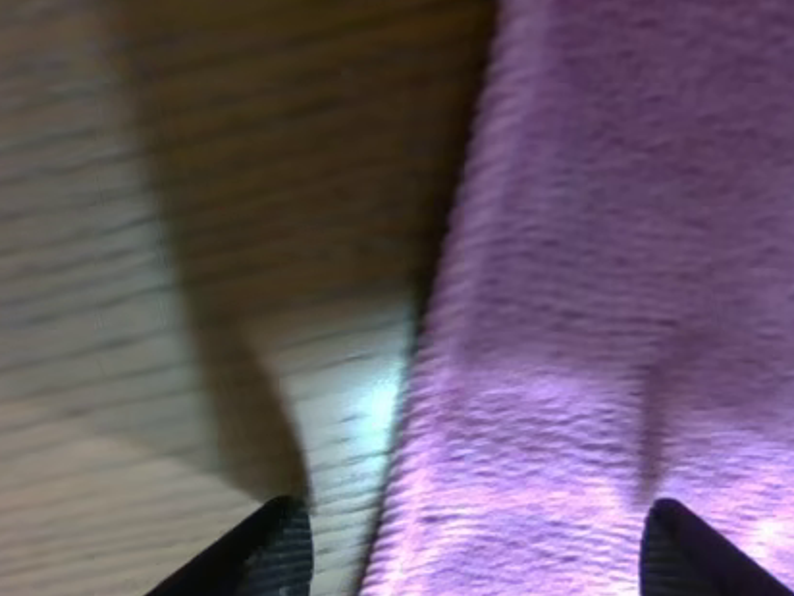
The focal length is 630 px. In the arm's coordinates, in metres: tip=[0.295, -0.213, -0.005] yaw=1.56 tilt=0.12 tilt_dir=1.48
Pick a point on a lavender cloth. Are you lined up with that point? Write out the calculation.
Lavender cloth: pixel (754, 328)
Where the gripper would land: (460, 502)
Error right in the image: about 0.042 m
Error up in the image: about 0.030 m
Image right, in the arm's axes = (cos(yaw), sin(yaw)) = (cos(1.56), sin(1.56)) = (0.011, 1.000)
Image up, in the arm's axes = (-sin(yaw), cos(yaw)) = (-1.000, 0.011)
Move = error right * image right + error up * image up = 0.042 * (0.011, 1.000) + 0.030 * (-1.000, 0.011) = (-0.030, 0.042) m
Target = tip + move = (0.295, -0.213) + (-0.030, 0.042) = (0.265, -0.171) m
Distance to move = sqrt((-0.030)^2 + 0.042^2) = 0.052 m
Lined up (within 0.02 m)? 0.052 >= 0.02, so no
